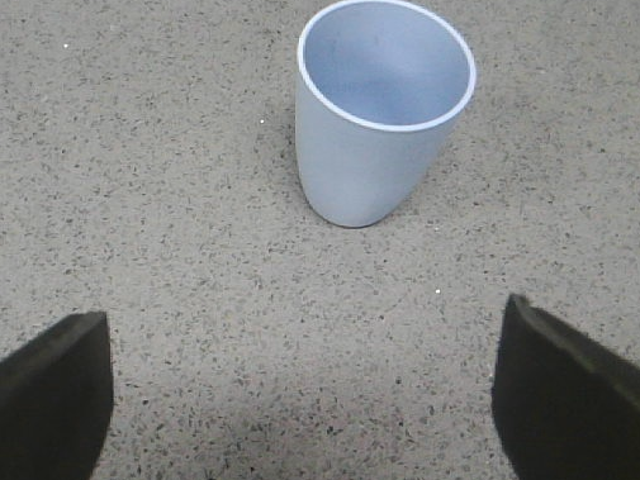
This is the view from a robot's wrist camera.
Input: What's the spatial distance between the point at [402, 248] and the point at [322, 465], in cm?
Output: Around 12.0 centimetres.
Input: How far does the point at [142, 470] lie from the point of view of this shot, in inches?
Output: Roughly 10.9 inches.
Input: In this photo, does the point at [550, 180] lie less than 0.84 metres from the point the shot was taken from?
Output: yes
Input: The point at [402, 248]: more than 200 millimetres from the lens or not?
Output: yes
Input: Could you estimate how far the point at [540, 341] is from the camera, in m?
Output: Maybe 0.096 metres.
